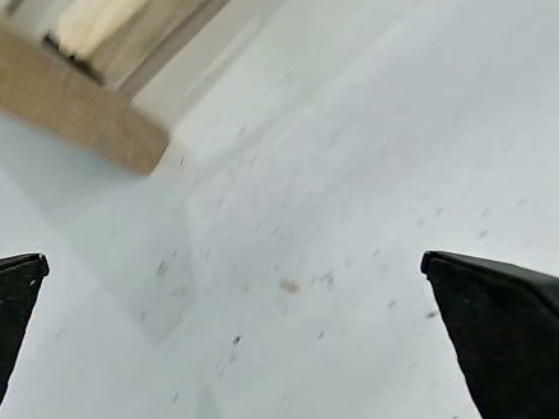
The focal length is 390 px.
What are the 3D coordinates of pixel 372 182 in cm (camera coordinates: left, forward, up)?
(-3.5, 15.5, 1.0)

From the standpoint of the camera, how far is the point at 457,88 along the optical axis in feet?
0.51

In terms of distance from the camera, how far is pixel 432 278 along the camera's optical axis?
0.10 metres

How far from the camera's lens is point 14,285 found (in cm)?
7.8

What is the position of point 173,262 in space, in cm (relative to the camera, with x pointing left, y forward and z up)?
(4.9, 17.4, -2.5)

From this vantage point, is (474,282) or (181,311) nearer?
(474,282)

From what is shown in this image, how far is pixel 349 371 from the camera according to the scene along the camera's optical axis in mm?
137

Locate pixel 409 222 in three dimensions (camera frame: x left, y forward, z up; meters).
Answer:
(-0.047, 0.147, -0.005)

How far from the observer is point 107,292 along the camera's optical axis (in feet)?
0.59

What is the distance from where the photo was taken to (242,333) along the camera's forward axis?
0.503 ft

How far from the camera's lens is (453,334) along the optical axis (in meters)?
0.09

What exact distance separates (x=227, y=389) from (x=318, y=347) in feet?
0.14

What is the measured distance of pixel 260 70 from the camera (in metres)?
0.19

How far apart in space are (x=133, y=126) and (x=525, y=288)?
166 mm

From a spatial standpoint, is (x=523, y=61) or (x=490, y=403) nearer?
(x=490, y=403)

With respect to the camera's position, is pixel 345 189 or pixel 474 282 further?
pixel 345 189

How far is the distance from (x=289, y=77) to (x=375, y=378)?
0.428 feet

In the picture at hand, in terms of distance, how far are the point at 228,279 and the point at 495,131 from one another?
11.4 centimetres

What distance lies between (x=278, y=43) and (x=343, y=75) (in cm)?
3.8

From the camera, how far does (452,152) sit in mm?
150

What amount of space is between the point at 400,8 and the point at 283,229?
10.4 centimetres
